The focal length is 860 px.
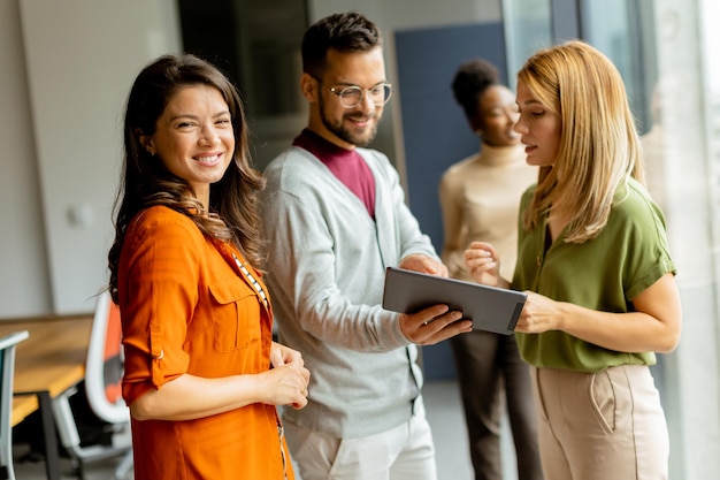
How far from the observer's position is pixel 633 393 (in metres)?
1.76

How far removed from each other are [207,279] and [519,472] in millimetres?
1797

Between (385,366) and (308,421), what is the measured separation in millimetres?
213

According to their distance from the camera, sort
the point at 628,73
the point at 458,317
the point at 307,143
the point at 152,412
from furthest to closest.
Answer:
the point at 628,73 → the point at 307,143 → the point at 458,317 → the point at 152,412

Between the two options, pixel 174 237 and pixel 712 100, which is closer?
pixel 174 237

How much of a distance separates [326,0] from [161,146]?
4382mm

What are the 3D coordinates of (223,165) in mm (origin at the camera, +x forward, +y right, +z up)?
(1574, -250, 137)

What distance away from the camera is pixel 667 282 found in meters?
1.72

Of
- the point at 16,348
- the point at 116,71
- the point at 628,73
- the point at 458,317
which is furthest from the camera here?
the point at 116,71

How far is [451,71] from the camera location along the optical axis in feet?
16.8

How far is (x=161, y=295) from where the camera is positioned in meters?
1.34

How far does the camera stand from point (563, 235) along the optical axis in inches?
71.9

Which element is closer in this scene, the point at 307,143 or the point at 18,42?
the point at 307,143

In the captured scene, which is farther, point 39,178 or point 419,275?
point 39,178

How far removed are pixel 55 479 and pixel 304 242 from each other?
1588 mm

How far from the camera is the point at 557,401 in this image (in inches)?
72.3

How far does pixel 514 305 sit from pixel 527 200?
56cm

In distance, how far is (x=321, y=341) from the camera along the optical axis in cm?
189

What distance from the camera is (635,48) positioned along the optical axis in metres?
2.55

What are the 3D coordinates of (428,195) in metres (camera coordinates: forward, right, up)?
(5.25, 0.42, 0.27)

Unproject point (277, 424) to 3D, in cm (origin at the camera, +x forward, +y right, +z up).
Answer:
(162, -16, -35)

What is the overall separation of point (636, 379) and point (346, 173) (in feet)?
2.54

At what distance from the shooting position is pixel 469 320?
1691 mm
